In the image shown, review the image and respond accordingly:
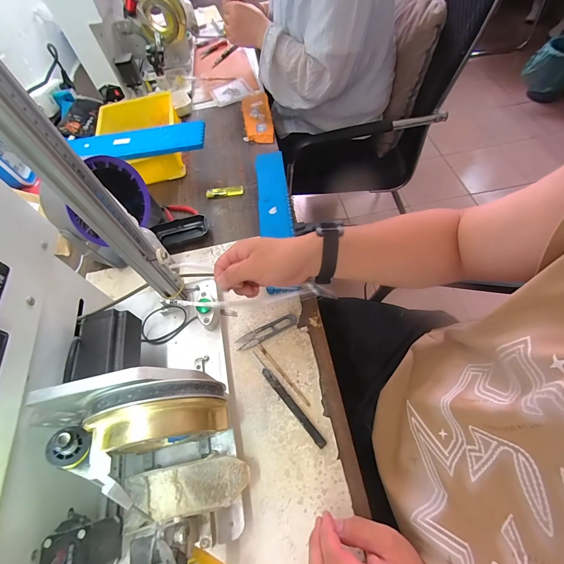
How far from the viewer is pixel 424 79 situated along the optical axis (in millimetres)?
800

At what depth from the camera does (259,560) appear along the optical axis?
33.3cm

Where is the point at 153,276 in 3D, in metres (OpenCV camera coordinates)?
(-0.174, -0.007, 0.393)

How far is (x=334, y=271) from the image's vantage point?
0.409 meters

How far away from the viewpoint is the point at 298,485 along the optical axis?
36.5cm

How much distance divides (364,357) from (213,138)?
612mm

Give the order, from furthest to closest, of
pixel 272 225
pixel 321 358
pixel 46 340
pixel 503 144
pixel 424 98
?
1. pixel 503 144
2. pixel 424 98
3. pixel 272 225
4. pixel 321 358
5. pixel 46 340

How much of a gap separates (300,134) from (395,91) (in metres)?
0.300

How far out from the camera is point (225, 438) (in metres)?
0.384

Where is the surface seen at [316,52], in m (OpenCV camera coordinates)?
(0.072, -0.476, 0.605)

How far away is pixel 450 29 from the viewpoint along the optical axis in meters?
0.691

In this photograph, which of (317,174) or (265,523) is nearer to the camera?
(265,523)

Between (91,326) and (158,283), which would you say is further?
(158,283)

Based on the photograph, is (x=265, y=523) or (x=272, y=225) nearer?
(x=265, y=523)

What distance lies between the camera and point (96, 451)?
0.780 ft

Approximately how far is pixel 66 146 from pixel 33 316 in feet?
0.530

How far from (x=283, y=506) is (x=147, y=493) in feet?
0.531

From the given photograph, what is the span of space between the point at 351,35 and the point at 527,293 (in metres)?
0.631

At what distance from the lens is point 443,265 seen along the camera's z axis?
39.1 cm

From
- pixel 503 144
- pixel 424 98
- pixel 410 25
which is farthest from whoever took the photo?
pixel 503 144

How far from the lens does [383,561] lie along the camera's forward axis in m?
0.275

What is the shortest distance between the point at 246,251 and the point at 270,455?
26.7 centimetres

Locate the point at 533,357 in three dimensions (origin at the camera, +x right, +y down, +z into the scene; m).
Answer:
(0.192, 0.058, 0.223)
